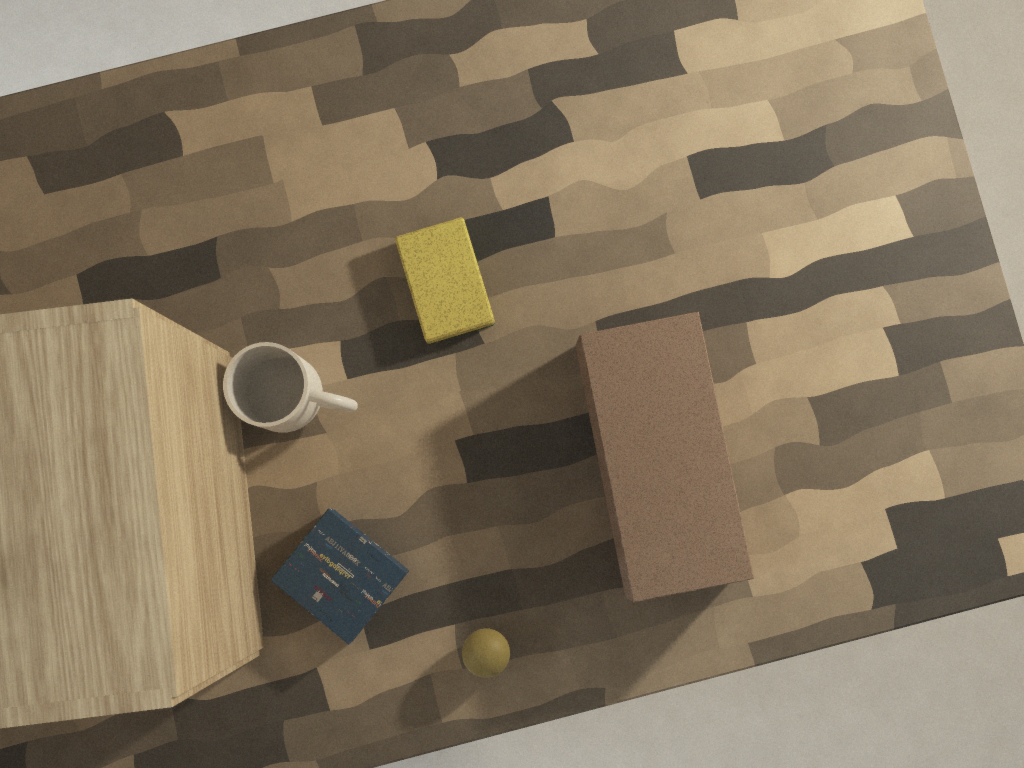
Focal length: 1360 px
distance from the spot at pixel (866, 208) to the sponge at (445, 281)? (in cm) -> 37.0
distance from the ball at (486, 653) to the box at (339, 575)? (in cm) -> 13.6
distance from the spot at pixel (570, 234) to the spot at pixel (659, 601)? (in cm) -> 32.3
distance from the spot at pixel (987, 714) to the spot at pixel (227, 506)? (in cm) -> 128.5
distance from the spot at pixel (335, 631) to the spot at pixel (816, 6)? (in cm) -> 68.0
